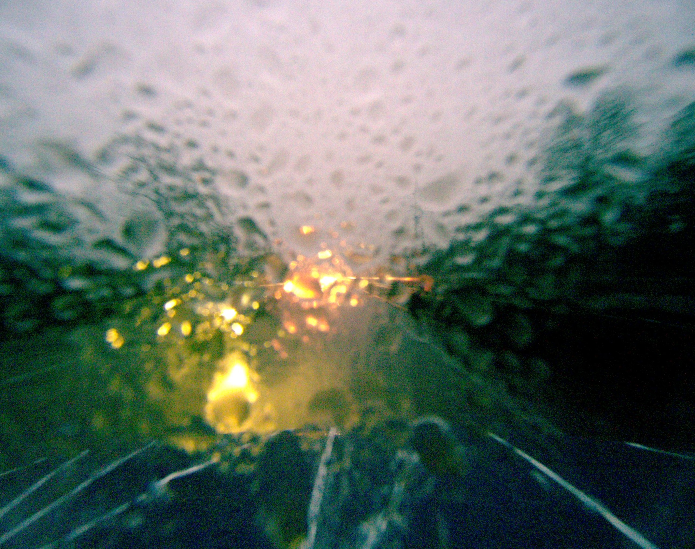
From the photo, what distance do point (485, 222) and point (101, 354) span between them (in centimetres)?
7086

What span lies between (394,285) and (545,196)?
31.1 m

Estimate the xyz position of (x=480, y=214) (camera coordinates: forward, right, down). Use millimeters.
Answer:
(67863, 29254, -13221)

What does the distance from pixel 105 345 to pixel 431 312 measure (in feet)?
32.6

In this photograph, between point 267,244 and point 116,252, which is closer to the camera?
point 116,252

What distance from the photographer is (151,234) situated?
129 ft

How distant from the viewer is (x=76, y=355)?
688 cm

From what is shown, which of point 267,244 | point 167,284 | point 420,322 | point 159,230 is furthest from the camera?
point 267,244

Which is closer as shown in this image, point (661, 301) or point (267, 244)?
point (661, 301)

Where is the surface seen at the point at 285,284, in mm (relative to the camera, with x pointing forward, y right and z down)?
(62997, -13567, 2275)

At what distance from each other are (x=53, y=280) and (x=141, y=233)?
59.8ft

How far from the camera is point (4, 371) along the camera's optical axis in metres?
5.59

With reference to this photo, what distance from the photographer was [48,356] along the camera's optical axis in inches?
267

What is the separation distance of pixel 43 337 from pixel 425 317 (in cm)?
1249

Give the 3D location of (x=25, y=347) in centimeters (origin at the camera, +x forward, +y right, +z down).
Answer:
(771, -891, 202)

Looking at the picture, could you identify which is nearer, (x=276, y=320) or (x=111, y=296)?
(x=276, y=320)

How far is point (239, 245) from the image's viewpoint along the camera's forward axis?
76.4 metres

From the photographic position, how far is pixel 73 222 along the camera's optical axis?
42.7 m

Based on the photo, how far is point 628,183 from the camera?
36.3 meters

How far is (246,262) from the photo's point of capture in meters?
76.0

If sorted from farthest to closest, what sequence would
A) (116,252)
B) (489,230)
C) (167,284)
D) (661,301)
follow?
(489,230) > (116,252) > (167,284) > (661,301)

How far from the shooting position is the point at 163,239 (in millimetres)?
39620

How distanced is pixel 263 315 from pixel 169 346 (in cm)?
385
